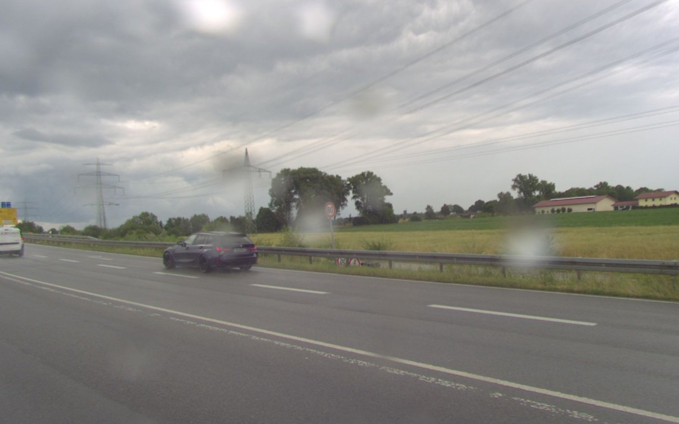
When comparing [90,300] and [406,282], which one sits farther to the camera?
[406,282]

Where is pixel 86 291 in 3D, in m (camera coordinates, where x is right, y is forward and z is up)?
(-6.44, 12.42, -1.99)

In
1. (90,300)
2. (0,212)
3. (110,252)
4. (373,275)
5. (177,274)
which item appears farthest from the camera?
(0,212)

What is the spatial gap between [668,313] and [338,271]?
35.6ft

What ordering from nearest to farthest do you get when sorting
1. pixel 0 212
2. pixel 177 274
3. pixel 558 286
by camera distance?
pixel 558 286
pixel 177 274
pixel 0 212

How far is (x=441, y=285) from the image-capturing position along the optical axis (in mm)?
13119

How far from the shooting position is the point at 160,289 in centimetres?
1292

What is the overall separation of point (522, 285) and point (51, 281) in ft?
45.8

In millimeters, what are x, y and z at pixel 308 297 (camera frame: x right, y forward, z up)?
(-690, 10845, -1877)

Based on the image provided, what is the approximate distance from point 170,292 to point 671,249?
31719 mm

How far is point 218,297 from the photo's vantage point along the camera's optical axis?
10935 millimetres

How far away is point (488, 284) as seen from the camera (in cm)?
1256

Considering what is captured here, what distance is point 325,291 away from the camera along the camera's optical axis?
11693 millimetres

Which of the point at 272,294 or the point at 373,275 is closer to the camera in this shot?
the point at 272,294

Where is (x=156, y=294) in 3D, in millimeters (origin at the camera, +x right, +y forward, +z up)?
(-4371, 11613, -1933)

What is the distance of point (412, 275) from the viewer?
1448 cm

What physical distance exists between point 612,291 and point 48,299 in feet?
41.9

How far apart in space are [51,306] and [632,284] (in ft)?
41.8

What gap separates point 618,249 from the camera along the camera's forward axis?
32.6 m

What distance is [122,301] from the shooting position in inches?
418

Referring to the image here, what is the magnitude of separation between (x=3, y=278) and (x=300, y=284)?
1083cm

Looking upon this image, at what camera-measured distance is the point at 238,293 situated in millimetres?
11501

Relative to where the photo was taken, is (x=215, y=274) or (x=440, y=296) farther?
(x=215, y=274)
